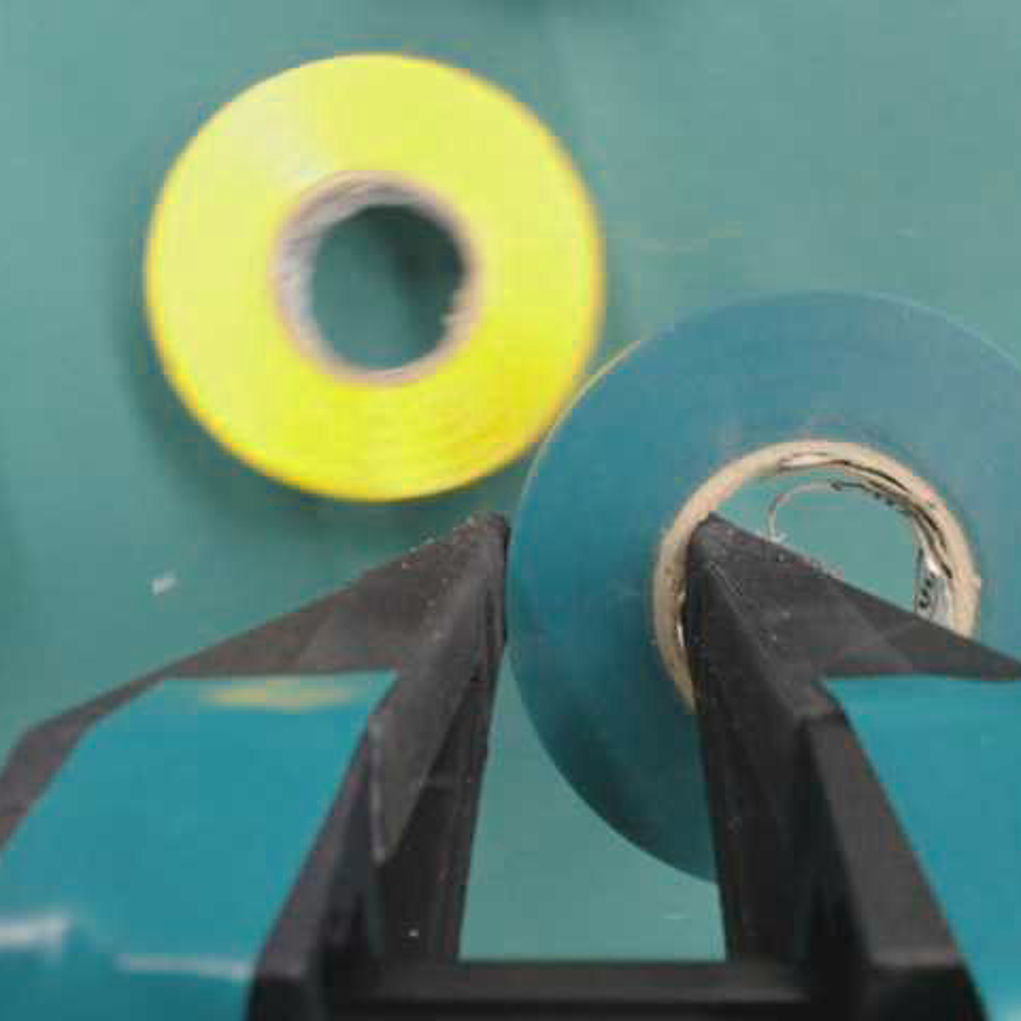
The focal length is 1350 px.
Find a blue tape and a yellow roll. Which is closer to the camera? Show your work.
Blue tape: at (877, 373), depth ≈ 15.4 cm
Yellow roll: at (328, 139), depth ≈ 22.4 cm
Depths: 15.4 < 22.4
Answer: blue tape
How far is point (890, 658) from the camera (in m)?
0.097
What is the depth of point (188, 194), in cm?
22.4
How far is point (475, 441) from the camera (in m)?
0.224
